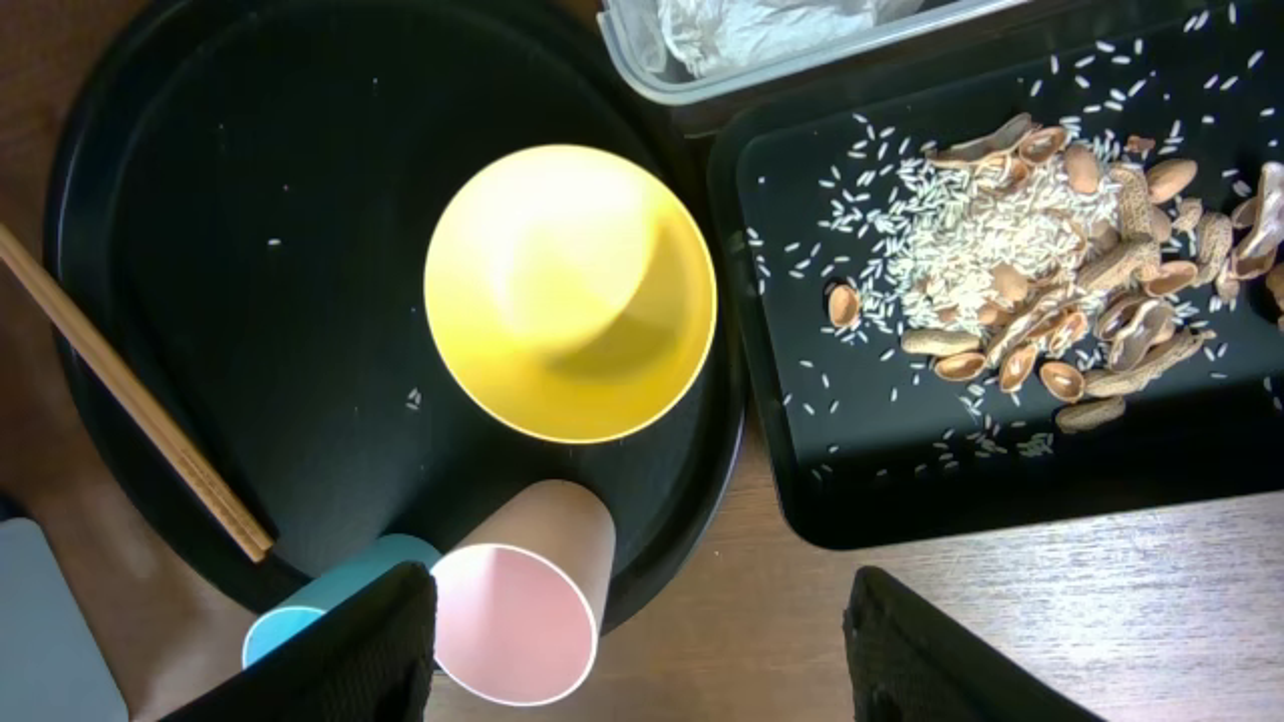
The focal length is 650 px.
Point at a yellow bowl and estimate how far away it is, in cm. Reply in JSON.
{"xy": [568, 273], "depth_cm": 30.0}
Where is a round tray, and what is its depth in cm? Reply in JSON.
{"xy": [287, 123], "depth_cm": 31.0}
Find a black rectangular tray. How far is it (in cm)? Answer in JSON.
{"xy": [871, 490], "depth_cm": 30.7}
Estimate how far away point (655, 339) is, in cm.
30.0
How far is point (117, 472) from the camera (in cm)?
36.8
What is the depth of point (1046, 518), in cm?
26.2
